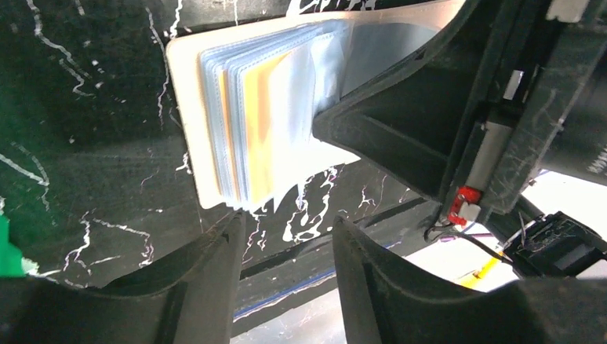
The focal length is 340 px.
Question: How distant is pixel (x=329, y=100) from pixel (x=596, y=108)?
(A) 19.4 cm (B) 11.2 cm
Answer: (B) 11.2 cm

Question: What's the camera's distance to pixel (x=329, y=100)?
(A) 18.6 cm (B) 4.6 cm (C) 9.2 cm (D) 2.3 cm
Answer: (A) 18.6 cm

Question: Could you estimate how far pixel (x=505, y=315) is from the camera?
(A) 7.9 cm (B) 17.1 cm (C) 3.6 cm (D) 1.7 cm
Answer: (C) 3.6 cm

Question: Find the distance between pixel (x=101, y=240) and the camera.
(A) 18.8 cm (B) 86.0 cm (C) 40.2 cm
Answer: (A) 18.8 cm

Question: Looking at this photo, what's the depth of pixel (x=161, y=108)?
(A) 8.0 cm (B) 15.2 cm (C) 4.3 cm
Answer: (B) 15.2 cm

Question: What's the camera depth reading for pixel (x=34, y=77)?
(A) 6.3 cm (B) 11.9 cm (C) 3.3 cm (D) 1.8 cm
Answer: (B) 11.9 cm

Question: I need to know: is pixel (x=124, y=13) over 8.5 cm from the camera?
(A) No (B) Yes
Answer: (B) Yes

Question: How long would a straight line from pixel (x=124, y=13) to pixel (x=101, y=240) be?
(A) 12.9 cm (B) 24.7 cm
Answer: (A) 12.9 cm

